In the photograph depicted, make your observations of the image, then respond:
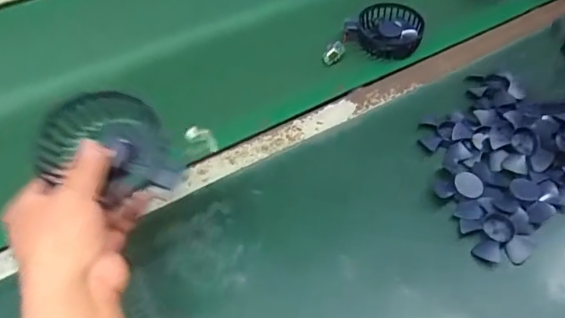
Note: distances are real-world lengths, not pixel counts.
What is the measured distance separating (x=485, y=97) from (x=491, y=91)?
0.042 feet

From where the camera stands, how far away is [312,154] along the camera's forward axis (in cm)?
51.1

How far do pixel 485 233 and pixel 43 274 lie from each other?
1.198 feet

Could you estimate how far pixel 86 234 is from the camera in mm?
330

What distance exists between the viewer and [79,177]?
1.164 ft

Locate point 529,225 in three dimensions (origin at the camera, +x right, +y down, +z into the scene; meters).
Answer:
(0.244, 0.066, 0.455)

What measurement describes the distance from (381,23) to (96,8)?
1.572 feet

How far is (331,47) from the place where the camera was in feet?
2.051

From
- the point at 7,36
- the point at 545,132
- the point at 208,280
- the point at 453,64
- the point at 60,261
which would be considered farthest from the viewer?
the point at 7,36

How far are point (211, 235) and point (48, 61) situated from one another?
526 mm

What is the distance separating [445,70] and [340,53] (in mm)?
137

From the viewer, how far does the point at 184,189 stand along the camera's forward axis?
0.513 metres

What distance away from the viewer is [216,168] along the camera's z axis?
0.524 m

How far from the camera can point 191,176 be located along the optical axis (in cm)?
52.0

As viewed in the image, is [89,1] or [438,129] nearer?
[438,129]

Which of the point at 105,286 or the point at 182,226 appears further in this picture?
the point at 182,226

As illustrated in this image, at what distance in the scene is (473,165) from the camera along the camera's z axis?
0.495m

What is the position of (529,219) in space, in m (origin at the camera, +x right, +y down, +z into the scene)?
(0.247, 0.060, 0.458)

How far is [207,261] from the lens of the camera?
462mm

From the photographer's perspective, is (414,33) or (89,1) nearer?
(414,33)

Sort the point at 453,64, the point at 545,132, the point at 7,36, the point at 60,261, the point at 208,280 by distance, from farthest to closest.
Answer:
the point at 7,36
the point at 453,64
the point at 545,132
the point at 208,280
the point at 60,261

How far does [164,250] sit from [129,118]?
134 millimetres

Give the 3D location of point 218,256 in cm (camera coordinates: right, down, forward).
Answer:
(-5.7, 9.0, 46.2)
